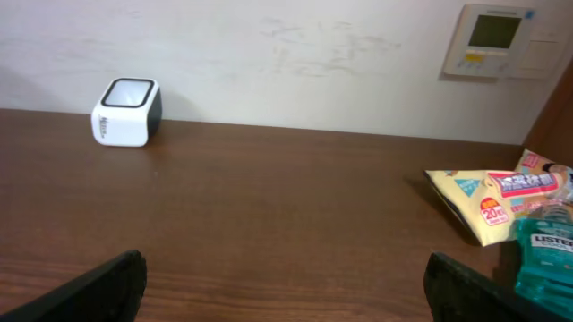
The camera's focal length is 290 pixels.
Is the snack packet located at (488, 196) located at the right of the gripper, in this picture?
yes
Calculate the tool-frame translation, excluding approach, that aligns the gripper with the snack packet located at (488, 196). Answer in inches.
right: 10.7, then down: 5.2
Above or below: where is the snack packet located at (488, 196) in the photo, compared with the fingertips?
above
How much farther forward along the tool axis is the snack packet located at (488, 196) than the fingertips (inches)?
10.3
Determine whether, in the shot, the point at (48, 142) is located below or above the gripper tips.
above
